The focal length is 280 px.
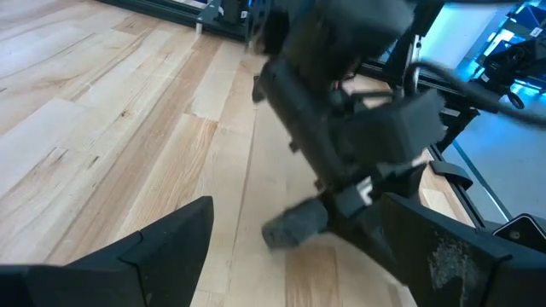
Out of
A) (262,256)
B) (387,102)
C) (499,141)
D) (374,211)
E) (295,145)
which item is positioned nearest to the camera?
(387,102)

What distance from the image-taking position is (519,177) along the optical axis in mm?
2146

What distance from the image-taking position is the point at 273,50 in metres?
0.246

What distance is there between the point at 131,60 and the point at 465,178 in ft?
1.643

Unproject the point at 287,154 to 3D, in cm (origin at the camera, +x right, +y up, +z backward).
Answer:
(1.6, 0.2, -32.9)

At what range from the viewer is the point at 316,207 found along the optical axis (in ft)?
0.600

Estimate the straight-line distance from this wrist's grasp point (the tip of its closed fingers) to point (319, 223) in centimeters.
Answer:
7.7

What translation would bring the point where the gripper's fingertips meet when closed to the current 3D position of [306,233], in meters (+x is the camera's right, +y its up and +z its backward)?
(0.010, -0.030, -0.065)

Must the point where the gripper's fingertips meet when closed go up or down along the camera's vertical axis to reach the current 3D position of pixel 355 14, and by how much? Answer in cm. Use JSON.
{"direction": "up", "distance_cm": 9.9}

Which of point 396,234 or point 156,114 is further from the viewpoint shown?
point 156,114

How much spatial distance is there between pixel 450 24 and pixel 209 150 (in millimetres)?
4082

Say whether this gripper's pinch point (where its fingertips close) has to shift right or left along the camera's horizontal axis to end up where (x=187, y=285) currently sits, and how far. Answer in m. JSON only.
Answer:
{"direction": "left", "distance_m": 0.036}

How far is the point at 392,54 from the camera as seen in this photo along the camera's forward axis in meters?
0.581

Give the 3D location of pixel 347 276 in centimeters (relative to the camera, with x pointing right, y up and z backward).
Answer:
(6.0, -10.0, -22.8)

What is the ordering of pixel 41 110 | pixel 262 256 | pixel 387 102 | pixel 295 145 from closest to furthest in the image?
pixel 387 102
pixel 262 256
pixel 295 145
pixel 41 110

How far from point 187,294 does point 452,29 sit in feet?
13.989

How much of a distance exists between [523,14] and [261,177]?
15.856 feet

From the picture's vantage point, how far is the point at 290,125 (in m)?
0.225

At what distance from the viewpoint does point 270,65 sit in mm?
230

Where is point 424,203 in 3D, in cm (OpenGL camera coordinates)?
(17.7, -5.6, -32.6)

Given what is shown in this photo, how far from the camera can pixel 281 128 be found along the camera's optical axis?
366 mm

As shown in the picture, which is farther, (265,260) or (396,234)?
(265,260)

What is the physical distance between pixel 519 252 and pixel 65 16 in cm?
60.8

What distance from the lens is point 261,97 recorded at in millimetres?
274

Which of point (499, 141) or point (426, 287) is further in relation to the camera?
point (499, 141)

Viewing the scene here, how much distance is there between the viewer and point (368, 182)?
218 millimetres

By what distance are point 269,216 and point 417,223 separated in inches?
7.11
